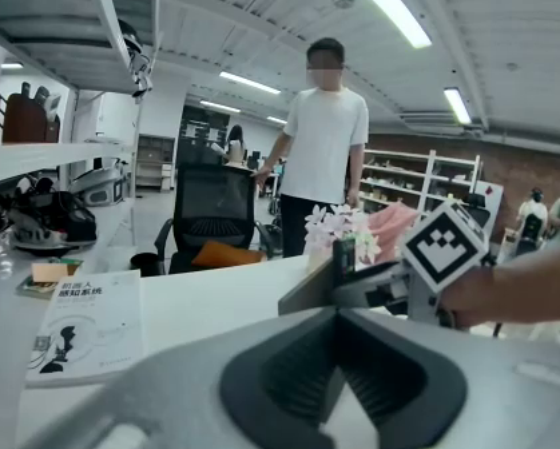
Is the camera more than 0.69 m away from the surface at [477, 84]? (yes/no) yes
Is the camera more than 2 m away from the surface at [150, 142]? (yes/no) yes
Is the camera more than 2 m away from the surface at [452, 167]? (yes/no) yes
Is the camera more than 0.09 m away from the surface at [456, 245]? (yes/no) yes
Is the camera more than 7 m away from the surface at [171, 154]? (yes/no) no
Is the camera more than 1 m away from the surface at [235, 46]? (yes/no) yes
